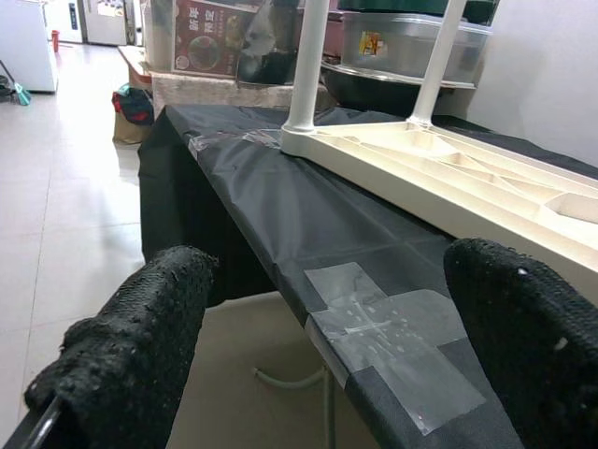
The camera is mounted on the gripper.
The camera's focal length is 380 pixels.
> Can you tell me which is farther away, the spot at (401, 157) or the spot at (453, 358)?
The spot at (401, 157)
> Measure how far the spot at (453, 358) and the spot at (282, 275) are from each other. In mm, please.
148 millimetres
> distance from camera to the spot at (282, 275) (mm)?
332 millimetres
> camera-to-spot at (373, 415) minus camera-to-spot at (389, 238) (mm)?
-185 millimetres
